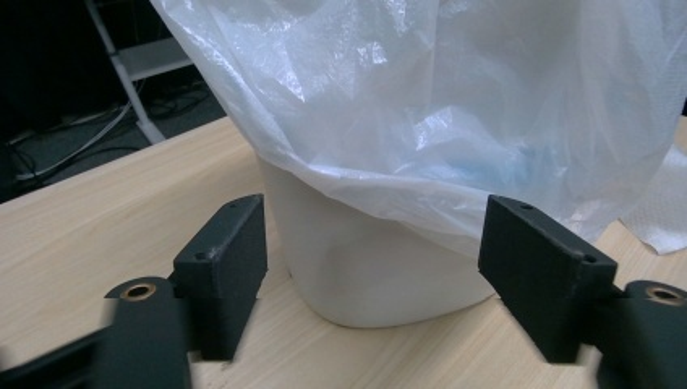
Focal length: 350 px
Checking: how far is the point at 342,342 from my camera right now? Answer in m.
Roughly 0.232 m.
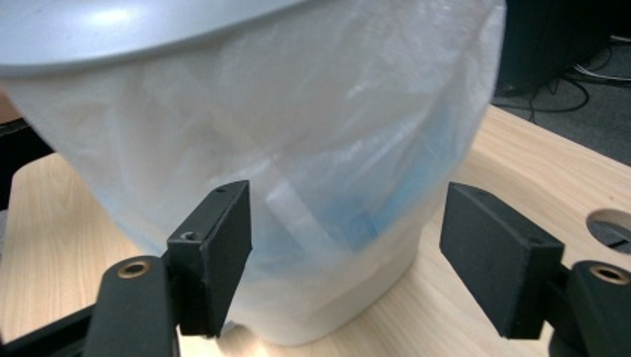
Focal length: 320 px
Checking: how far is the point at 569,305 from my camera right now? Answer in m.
Roughly 0.062 m.
